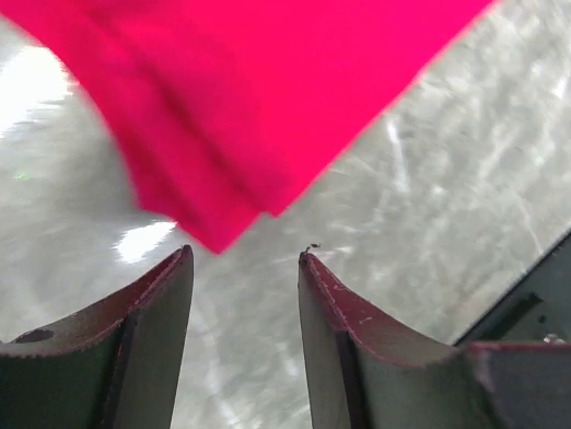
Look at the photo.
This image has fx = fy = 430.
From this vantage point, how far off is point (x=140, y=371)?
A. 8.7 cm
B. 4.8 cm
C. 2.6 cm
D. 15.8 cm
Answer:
A. 8.7 cm
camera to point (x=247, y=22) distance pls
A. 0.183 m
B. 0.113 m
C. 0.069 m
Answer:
A. 0.183 m
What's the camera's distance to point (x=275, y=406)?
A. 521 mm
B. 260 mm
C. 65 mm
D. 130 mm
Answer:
B. 260 mm
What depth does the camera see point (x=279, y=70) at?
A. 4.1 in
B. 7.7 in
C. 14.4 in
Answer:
B. 7.7 in
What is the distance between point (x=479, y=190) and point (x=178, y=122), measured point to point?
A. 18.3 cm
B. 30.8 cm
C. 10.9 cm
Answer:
A. 18.3 cm
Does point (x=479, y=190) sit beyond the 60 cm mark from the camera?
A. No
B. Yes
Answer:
A. No
